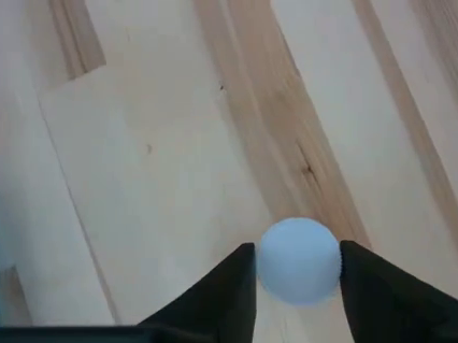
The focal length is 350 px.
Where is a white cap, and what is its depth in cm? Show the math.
Location: (298, 247)
Edges: (298, 218), (298, 304)
Span in the image = 304 - 218 = 86 px
Actual span: about 2.5 cm
Depth = focal length * actual span / span in the image = 350 * 2.5 / 86 = 10.2 cm
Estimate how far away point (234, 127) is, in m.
0.173
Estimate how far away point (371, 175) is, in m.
0.163
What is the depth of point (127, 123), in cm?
18.1
